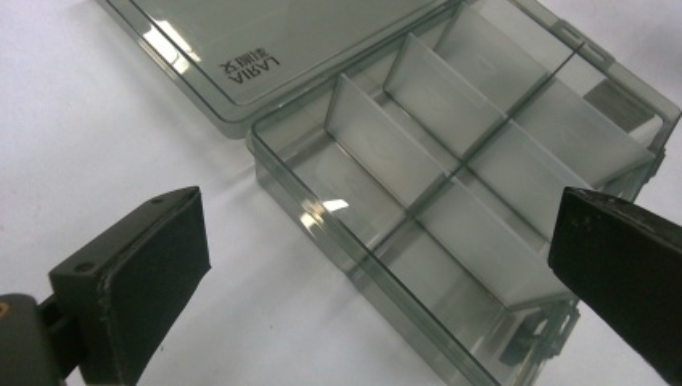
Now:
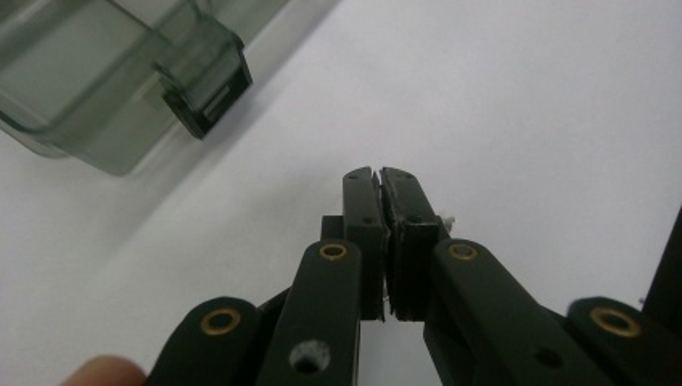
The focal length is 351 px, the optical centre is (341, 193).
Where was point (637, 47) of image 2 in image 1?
out of view
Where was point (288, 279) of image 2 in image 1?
out of view
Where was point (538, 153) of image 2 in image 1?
out of view
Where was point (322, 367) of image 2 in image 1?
on the gripper
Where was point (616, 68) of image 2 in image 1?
out of view
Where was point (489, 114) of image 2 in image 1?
out of view
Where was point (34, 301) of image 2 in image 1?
out of view
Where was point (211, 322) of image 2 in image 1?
on the gripper
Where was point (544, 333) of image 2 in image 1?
on the gripper
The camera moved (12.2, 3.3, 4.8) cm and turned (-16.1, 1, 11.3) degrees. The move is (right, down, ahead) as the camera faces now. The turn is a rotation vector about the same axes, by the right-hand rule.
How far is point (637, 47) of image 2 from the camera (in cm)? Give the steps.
In image 1: out of view, so can't triangulate
Depth ≈ 16.3 cm
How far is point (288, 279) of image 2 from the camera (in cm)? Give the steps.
In image 1: out of view, so can't triangulate
Depth ≈ 11.6 cm
